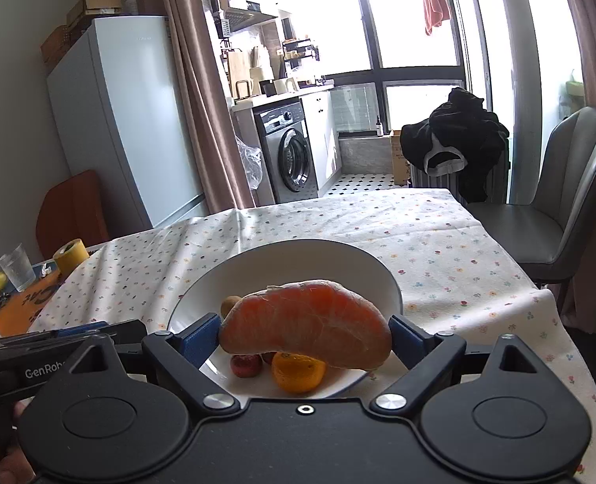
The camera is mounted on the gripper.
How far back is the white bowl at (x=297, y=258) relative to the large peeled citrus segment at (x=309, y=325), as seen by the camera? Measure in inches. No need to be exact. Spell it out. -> Eight inches
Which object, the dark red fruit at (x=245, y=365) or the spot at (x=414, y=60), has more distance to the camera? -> The spot at (x=414, y=60)
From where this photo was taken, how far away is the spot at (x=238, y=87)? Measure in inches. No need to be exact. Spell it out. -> Sixty-one inches
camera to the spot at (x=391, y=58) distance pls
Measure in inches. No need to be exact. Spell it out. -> Eighty-six inches
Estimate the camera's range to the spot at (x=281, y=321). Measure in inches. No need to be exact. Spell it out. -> Five inches
